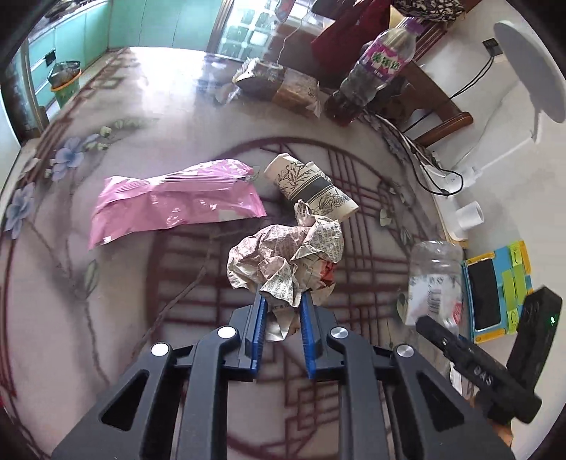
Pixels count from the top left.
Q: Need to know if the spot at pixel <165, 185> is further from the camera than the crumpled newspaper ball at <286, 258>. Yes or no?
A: Yes.
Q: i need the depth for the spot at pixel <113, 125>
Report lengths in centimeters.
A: 17.7 centimeters.
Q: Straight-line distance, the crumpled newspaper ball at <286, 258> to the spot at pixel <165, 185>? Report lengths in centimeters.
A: 11.4 centimeters.
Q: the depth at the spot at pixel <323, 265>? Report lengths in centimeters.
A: 11.5 centimeters.
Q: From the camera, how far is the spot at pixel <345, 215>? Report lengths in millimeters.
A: 192 millimeters.
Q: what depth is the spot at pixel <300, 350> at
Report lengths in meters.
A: 0.182 meters.
